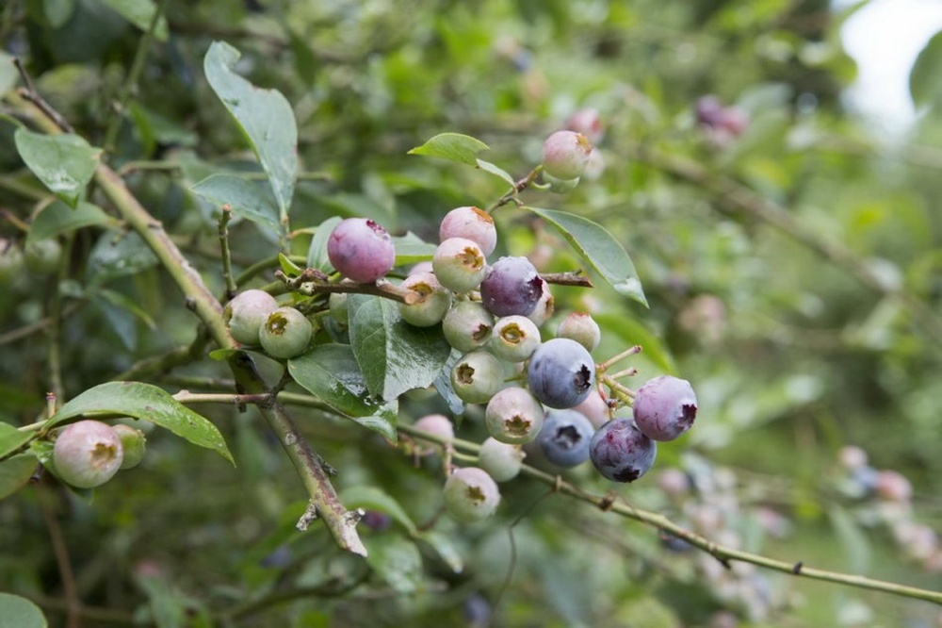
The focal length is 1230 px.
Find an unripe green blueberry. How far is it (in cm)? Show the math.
Location: (87, 454)
Edges: (56, 470), (120, 437)
Size in the image = √((120 − 56)² + (470 − 437)²) = 72 px
Physical size ≈ 1.4 cm
Distance = focal length × physical size / size in the image = 1230 × 1.4 / 72 = 23.9 cm
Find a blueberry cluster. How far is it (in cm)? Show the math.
Location: (513, 350)
Edges: (370, 222), (626, 478)
Size in the image = √((626 − 370)² + (478 − 222)²) = 362 px
Physical size ≈ 7.4 cm
Distance = focal length × physical size / size in the image = 1230 × 7.4 / 362 = 25.1 cm
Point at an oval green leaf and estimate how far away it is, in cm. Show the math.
Location: (148, 410)
Edges: (73, 399), (221, 435)
Size in the image = √((221 − 73)² + (435 − 399)²) = 152 px
Physical size ≈ 3.0 cm
Distance = focal length × physical size / size in the image = 1230 × 3.0 / 152 = 24.3 cm
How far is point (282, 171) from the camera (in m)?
0.30
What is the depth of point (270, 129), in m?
0.30
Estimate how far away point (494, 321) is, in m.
0.25
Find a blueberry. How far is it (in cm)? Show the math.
Location: (560, 373)
Edges: (559, 338), (563, 407)
Size in the image = √((563 − 559)² + (407 − 338)²) = 69 px
Physical size ≈ 1.4 cm
Distance = focal length × physical size / size in the image = 1230 × 1.4 / 69 = 25.0 cm
